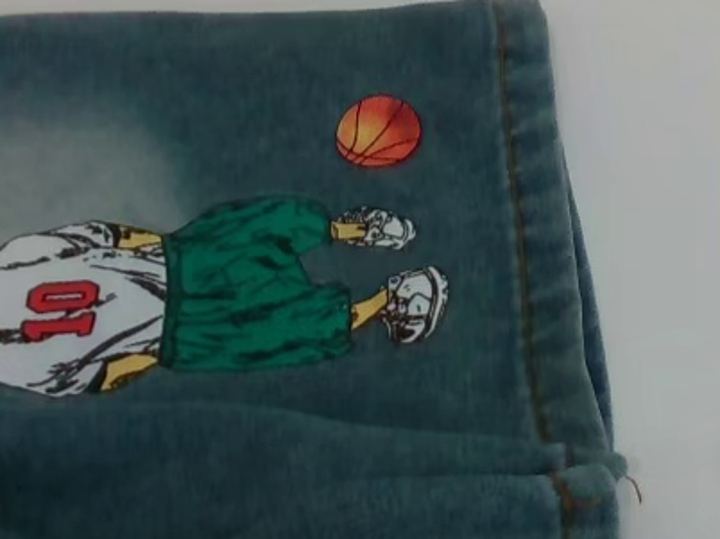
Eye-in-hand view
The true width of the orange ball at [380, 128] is 2.6 cm.
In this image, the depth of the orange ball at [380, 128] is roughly 33.9 cm.
